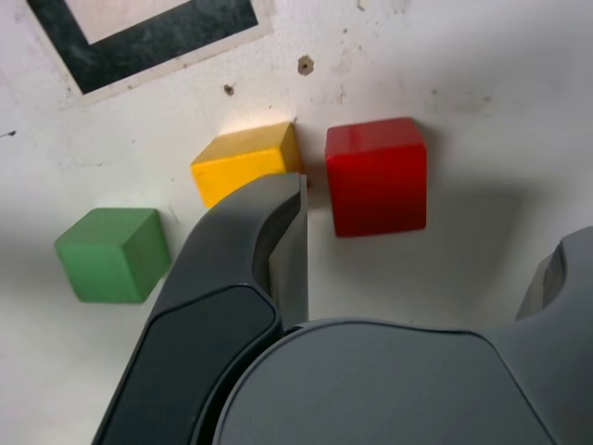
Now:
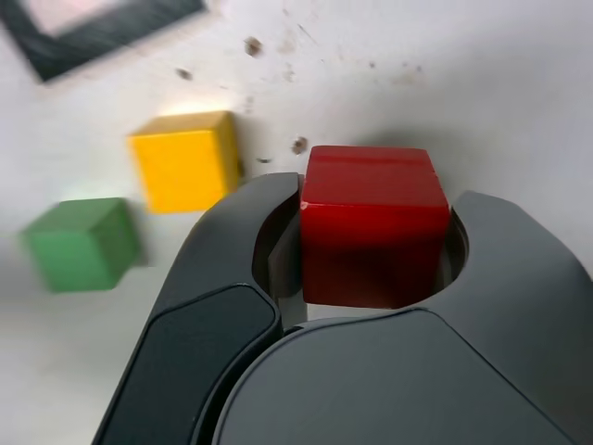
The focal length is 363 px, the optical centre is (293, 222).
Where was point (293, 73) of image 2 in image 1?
[346, 95]
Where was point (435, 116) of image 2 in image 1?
[497, 149]
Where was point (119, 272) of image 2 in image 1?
[149, 284]
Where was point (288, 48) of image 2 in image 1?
[343, 69]
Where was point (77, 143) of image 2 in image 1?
[113, 152]
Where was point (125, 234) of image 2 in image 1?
[157, 245]
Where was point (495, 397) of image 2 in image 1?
on the gripper
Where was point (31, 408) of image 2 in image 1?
[55, 395]
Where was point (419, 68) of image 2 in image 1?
[487, 98]
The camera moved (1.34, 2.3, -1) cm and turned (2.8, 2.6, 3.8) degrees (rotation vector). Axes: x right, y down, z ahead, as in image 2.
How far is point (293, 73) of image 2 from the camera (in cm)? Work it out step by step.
Same point in image 1: (346, 95)
Lens distortion: small
Corrected for the turn = (346, 95) rotated by (-2.8, -2.6, -3.8) degrees = (321, 113)
Parallax in y = 113 - 73 = 40 px
Pixels from centre = 113 - 222 = -109 px
Depth = (focal length * move down - pixels from centre * move ahead) / parallax = (363 * 2.3 - (-109) * (-1)) / 40 = (834.9 - 109) / 40 = 725.9 / 40 = 18.1 cm
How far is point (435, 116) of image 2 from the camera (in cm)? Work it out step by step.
Same point in image 1: (497, 149)
Lens distortion: small
Corrected for the turn = (497, 149) rotated by (-2.8, -2.6, -3.8) degrees = (470, 156)
Parallax in y = 156 - 116 = 40 px
Pixels from centre = 156 - 222 = -66 px
Depth = (focal length * move down - pixels from centre * move ahead) / parallax = (363 * 2.3 - (-66) * (-1)) / 40 = (834.9 - 66) / 40 = 768.9 / 40 = 19.2 cm
